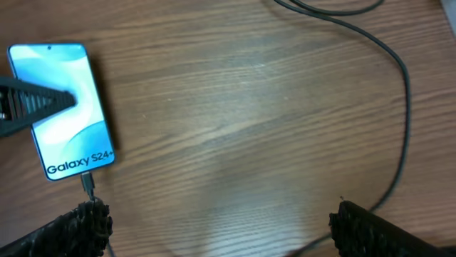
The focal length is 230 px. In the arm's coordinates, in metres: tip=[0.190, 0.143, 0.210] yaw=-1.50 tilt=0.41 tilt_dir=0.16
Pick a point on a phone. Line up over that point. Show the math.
Phone: at (51, 65)
Spot straight below the gripper: (232, 150)
Error right in the image ≈ -0.216 m
Error up in the image ≈ 0.105 m
Image right, in the arm's axes = (cos(yaw), sin(yaw)) = (cos(-1.50), sin(-1.50)) = (0.071, -0.997)
Image up, in the arm's axes = (-sin(yaw), cos(yaw)) = (0.997, 0.071)
Move = error right × image right + error up × image up = -0.216 × (0.071, -0.997) + 0.105 × (0.997, 0.071) = (0.089, 0.223) m
Goal = tip + move = (0.190, 0.143) + (0.089, 0.223) = (0.279, 0.366) m
Length of the move = √(0.089² + 0.223²) = 0.240 m
Already lined up (within 0.02 m)? 0.240 ≥ 0.02, so no
